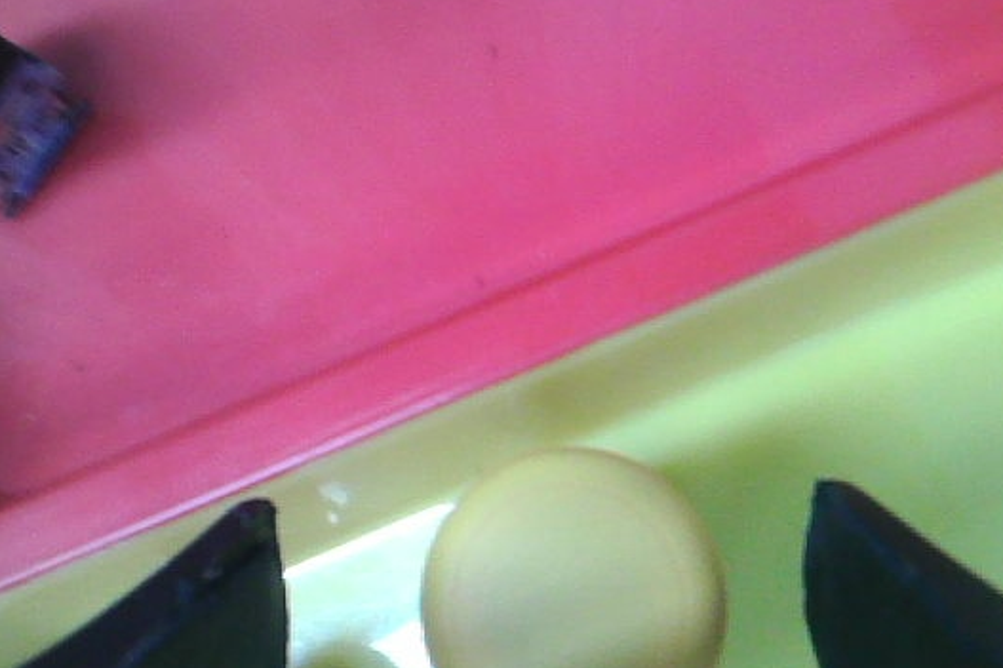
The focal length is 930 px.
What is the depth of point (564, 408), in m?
0.187
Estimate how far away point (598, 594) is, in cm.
11.6
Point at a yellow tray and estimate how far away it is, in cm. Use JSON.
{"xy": [963, 368], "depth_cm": 19.4}
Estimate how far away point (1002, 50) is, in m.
0.210
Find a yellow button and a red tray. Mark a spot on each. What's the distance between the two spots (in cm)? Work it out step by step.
Yellow button: at (573, 604), depth ≈ 11.6 cm
Red tray: at (413, 122), depth ≈ 21.8 cm
Gap in the image plane ≈ 8.6 cm
Depth gap = 21.8 - 11.6 = 10.2 cm
Straight-line distance = sqrt(gap in the image plane^2 + depth gap^2) = sqrt(8.6^2 + 10.2^2) = 13.3 cm
